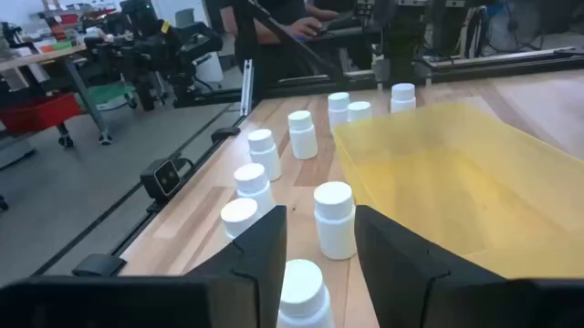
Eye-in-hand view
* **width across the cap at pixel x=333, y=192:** 34 mm
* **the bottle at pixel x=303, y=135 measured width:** 38 mm
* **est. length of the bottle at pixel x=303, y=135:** 76 mm
